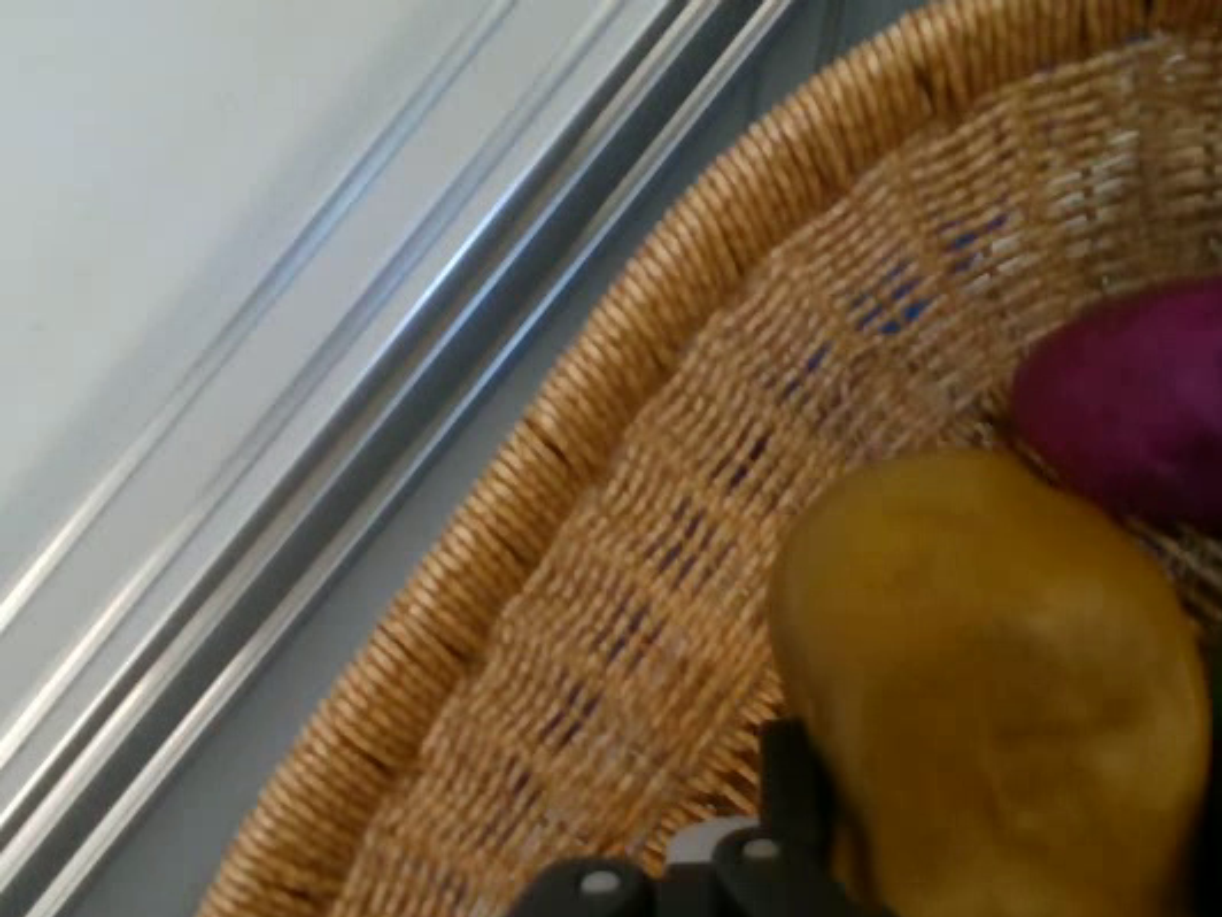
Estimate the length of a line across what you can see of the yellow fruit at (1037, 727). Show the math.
Physical span ≈ 4.7 cm
Endpoints: (807, 727), (1209, 727)
Span in pixels = 1209 - 807 = 402 px
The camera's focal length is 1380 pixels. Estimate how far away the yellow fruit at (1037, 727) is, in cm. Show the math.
Distance from the camera = focal length * physical span / span in pixels = 1380 * 4.7 / 402 = 16.1 cm
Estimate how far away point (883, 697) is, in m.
0.161
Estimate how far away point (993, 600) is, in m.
0.159
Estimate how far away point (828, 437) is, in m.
0.289
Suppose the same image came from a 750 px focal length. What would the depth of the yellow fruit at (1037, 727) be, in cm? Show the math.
Distance from the camera = focal length * physical span / span in pixels = 750 * 4.7 / 402 = 8.8 cm
